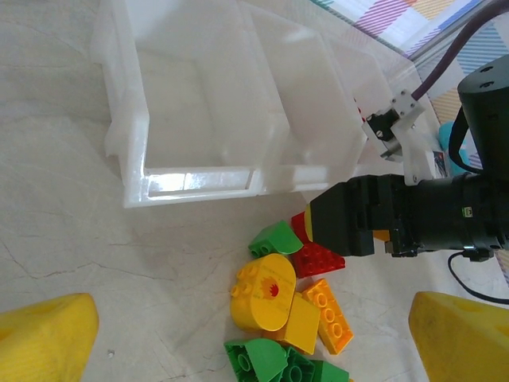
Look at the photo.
What width must the gripper clear to close on the yellow lego at (264,290)? Answer in centimeters. Round it. Leave out the unit.
=> 5
Can you estimate how far the yellow lego at (264,290) is from the green curved brick at (276,239)? Answer in centimeters. Round it. Leave out the unit.
=> 5
